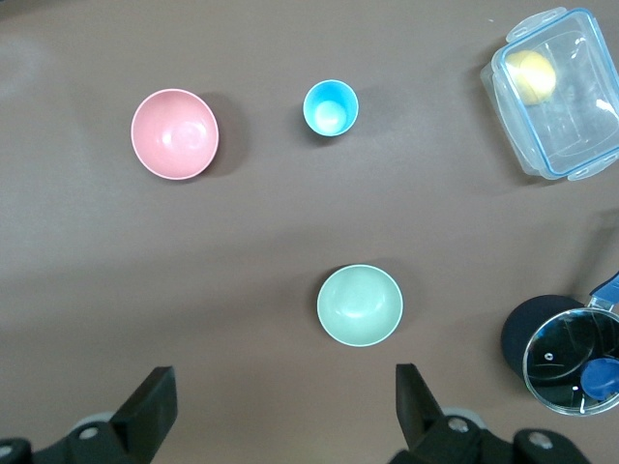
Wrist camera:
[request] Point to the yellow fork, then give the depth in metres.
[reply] I can't find the yellow fork in this picture.
[request] Point to a black pot.
[reply] (547,340)
